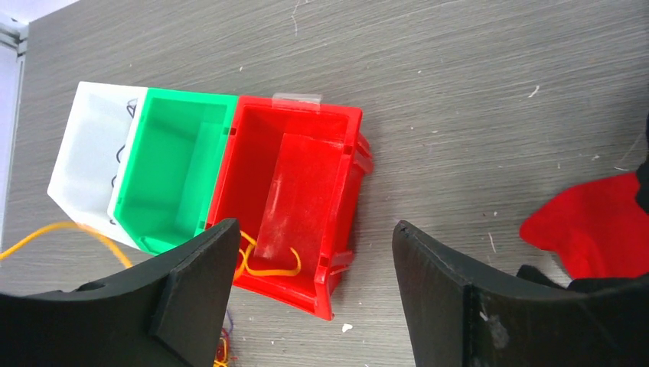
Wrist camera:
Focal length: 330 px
If I drew a straight line from the surface at (232, 102) to the surface at (326, 90), how long would it be (inches)? Roughly is fine. Write numbers in words.
Four inches.
What's the camera's distance to the surface at (471, 141) (inches)? Roughly is fine. Write numbers in words.
Twelve inches.
Estimate depth: the surface at (422, 275). (Unit: inches) Roughly is fine. Write numbers in words.
Four inches.
please estimate depth for the surface at (326, 90)
(Unit: inches) Roughly is fine. Write numbers in words.
Fourteen inches.
What's the distance from my viewpoint to the surface at (79, 69) (inches)? Roughly is fine. Write numbers in words.
Twenty-one inches.
Say which is nearer to the lens: the surface at (374, 34) or the surface at (422, 309).
The surface at (422, 309).
I need the actual distance from the surface at (374, 34) to the surface at (422, 275), not the on-screen one. (Unit: inches) Roughly is fine. Write numbers in words.
Twelve inches.
How much distance separates the camera from the surface at (232, 102) (inches)? Roughly is fine. Write numbers in words.
Twelve inches.
